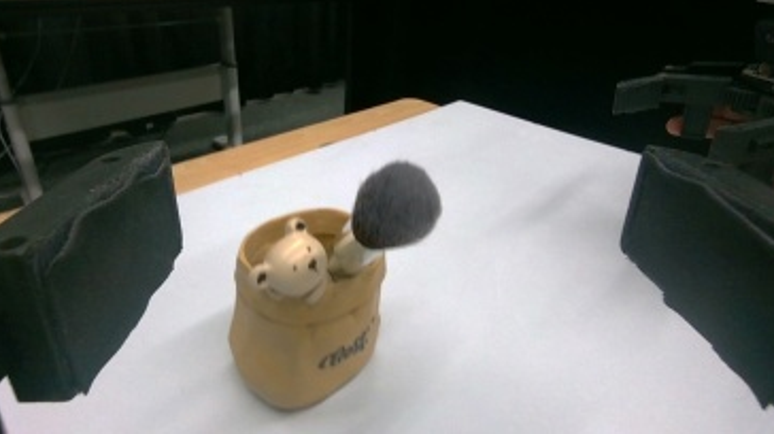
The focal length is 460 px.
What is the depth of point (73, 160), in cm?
182.4
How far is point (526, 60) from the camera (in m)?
1.216
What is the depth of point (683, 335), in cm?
30.7
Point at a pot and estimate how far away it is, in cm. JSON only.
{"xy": [303, 335], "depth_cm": 21.9}
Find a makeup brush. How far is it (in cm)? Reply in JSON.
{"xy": [392, 211], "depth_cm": 15.9}
